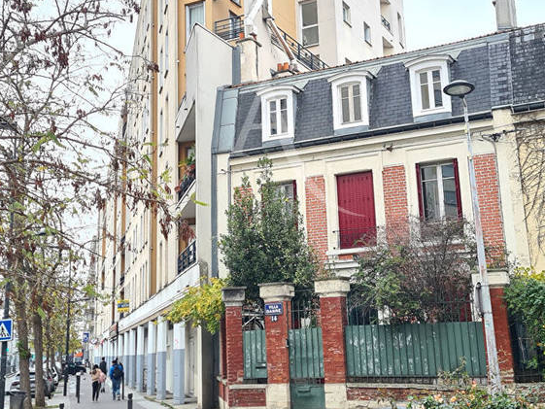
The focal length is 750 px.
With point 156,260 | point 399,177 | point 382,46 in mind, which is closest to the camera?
point 399,177

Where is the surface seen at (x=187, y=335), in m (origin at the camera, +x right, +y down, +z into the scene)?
(-3.03, 4.68, 27.38)

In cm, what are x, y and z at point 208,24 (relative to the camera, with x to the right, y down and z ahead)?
(-262, -735, 3010)

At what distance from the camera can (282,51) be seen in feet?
95.3

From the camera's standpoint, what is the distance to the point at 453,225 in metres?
17.9

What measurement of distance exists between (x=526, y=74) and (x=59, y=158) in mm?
13489

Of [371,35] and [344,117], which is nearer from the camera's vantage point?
[344,117]

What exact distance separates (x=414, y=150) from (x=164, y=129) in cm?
1549

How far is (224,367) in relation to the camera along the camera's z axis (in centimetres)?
2060

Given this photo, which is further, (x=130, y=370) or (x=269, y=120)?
(x=130, y=370)

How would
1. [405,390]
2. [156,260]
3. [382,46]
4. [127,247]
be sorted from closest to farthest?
1. [127,247]
2. [405,390]
3. [156,260]
4. [382,46]

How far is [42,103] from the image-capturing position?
361 inches

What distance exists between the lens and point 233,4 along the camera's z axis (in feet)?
101

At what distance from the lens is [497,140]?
60.8ft

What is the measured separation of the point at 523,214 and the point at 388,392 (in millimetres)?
5454

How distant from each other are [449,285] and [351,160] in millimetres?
5279

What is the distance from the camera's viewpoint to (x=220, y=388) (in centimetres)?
2146

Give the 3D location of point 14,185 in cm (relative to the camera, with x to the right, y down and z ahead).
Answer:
(-296, -23, 866)

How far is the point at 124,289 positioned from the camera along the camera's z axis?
181 feet

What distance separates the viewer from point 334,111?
70.9 feet

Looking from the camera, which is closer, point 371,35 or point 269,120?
point 269,120

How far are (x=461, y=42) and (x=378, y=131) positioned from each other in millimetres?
3432

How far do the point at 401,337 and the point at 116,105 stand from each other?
33.5 feet
